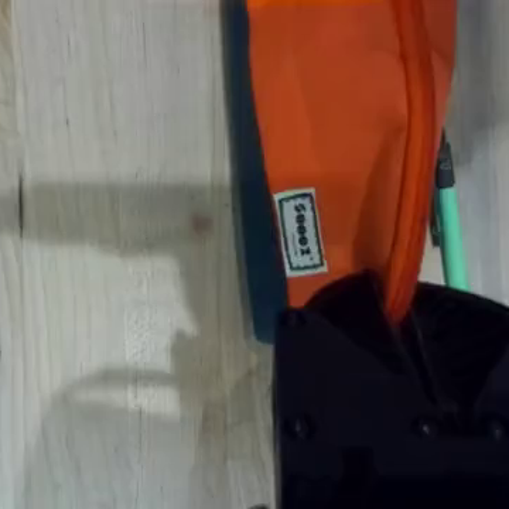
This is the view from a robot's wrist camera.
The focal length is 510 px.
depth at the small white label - 208 mm
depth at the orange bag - 195 mm
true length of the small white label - 35 mm
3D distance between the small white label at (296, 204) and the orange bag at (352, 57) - 60 mm
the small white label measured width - 16 mm
